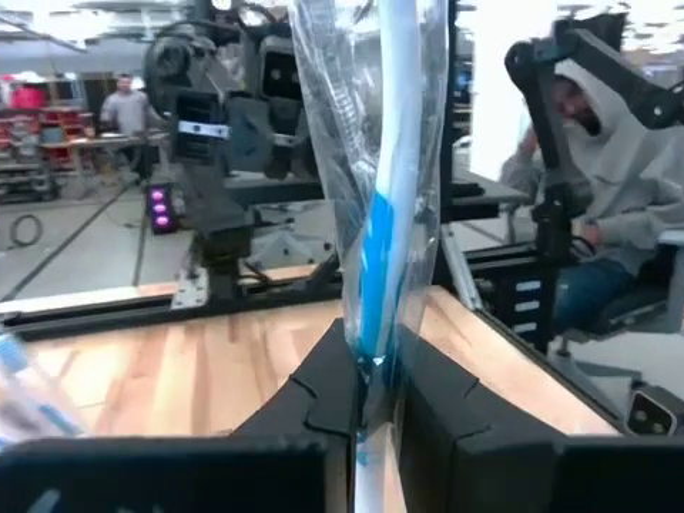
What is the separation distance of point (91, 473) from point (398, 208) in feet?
0.221

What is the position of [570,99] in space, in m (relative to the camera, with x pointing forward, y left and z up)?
(1.516, -0.740, 0.511)

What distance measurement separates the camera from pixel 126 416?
514mm

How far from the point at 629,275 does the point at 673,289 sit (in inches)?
5.91

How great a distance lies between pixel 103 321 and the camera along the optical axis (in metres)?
0.708

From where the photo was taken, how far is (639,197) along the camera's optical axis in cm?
138.9

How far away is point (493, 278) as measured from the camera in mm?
818

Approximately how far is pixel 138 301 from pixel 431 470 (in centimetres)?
78.0

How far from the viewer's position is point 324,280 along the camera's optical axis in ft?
2.681

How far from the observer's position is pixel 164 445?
0.035m

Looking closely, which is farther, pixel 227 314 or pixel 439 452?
pixel 227 314

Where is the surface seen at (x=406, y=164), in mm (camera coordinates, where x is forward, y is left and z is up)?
(90, -12, 18)

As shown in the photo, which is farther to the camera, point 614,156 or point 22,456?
point 614,156

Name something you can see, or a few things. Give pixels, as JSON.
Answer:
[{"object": "plastic-wrapped toothbrush", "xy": [385, 185]}]

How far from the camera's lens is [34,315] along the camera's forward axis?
716mm

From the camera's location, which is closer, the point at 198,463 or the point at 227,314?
the point at 198,463

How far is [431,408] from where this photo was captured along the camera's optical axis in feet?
0.222

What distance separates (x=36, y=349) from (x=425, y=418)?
770mm
